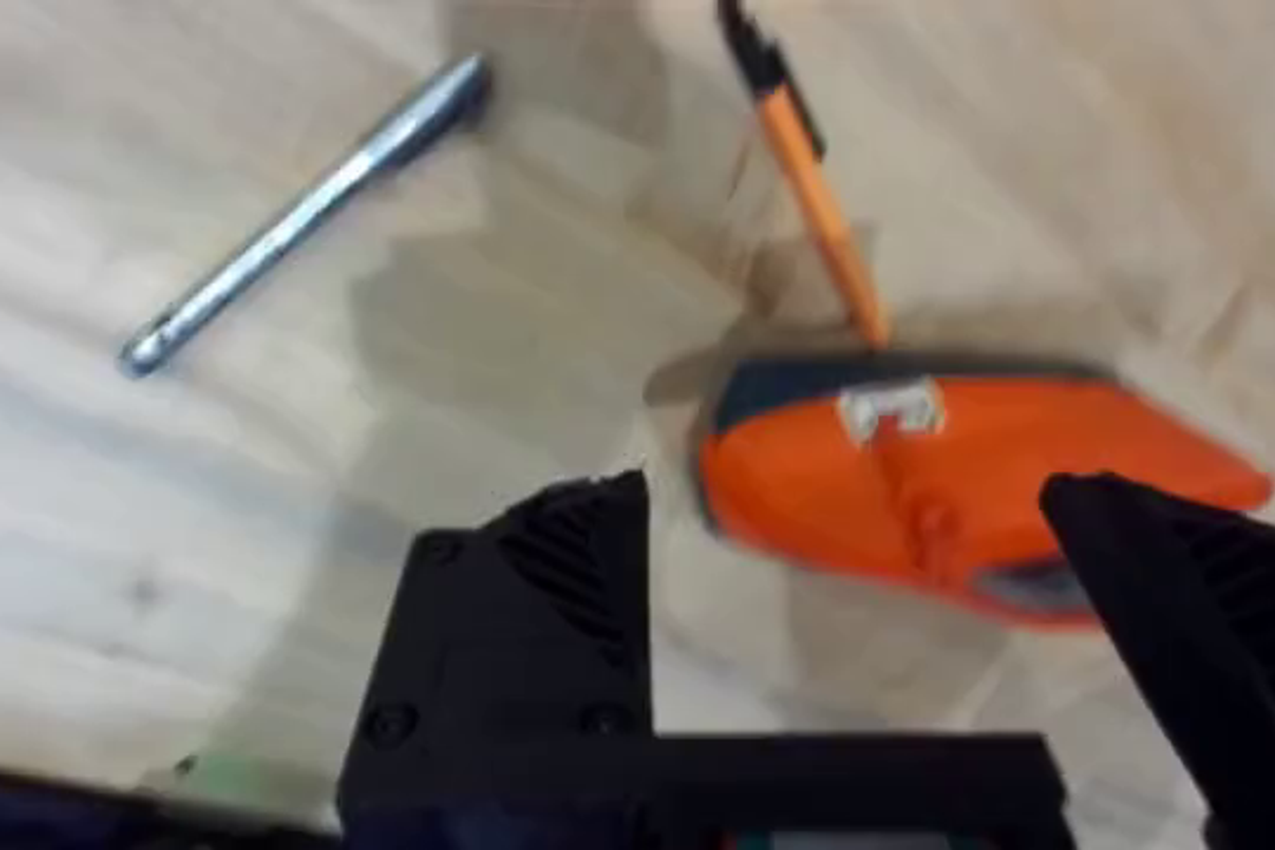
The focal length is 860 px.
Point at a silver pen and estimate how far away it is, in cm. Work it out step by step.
Pixel: (296, 218)
Edge pixels: (121, 361), (490, 67)
Apparent span = √((490 − 121)² + (361 − 67)²) = 472 px
Physical span ≈ 14.4 cm
Depth = focal length × physical span ÷ apparent span = 860 × 14.4 ÷ 472 = 26.2 cm
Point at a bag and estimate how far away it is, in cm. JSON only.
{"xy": [945, 475], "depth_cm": 30.0}
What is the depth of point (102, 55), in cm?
23.5
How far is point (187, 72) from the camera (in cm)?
24.3
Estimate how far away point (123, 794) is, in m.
0.336
